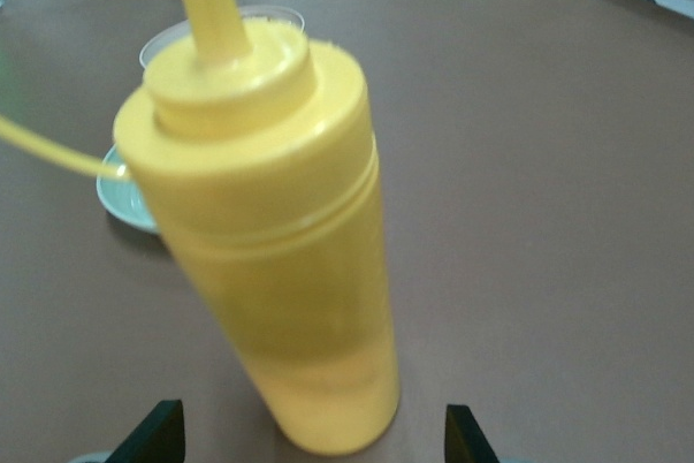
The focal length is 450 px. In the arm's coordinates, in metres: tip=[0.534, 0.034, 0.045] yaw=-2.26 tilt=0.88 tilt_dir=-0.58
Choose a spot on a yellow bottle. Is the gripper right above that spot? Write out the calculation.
Yellow bottle: at (246, 145)
Spot straight below the gripper: (318, 414)
Error right in the picture ≈ 0.006 m (measured parallel to the ground, though from here the point appears left of the landing spot)
Error up in the picture ≈ 0.006 m
Picture right, in the arm's axes = (cos(yaw), sin(yaw)) = (cos(-2.26), sin(-2.26)) = (-0.636, -0.772)
Picture up, in the arm's axes = (-sin(yaw), cos(yaw)) = (0.772, -0.636)
Move = error right · picture right + error up · picture up = 0.006 · (-0.636, -0.772) + 0.006 · (0.772, -0.636) = (0.001, -0.008) m
Target = tip + move = (0.534, 0.034) + (0.001, -0.008) = (0.535, 0.026) m
Distance to move = √(0.001² + (-0.008)²) = 0.008 m
Lined up (within 0.02 m)? 0.008 < 0.02, so yes
